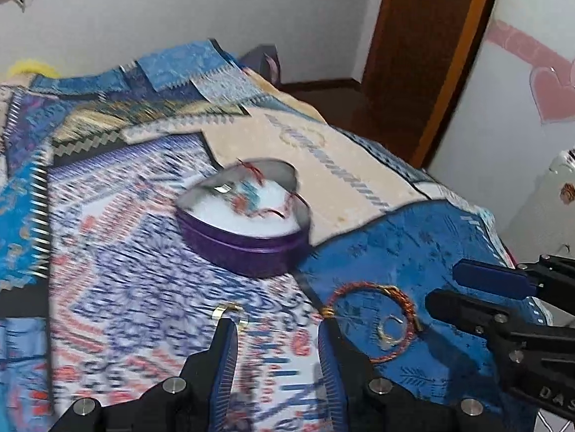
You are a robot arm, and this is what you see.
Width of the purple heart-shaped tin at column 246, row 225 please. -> 9.0 cm
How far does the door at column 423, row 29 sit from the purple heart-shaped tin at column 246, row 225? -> 194.1 cm
